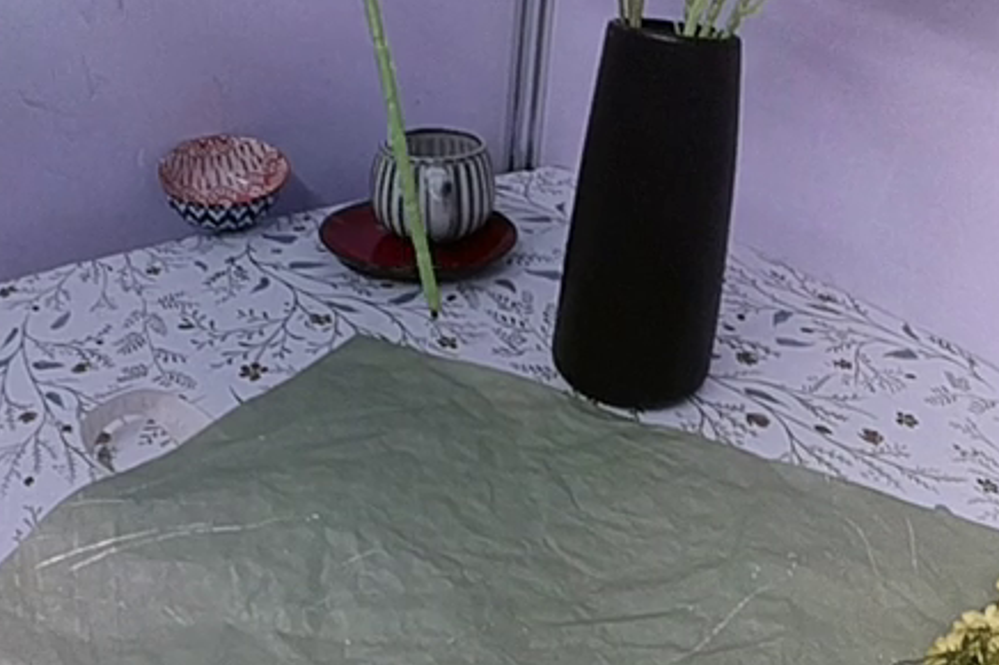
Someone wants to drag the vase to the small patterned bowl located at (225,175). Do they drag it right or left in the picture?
left
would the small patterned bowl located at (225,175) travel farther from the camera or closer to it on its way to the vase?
closer
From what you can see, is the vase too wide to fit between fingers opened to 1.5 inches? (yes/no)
yes
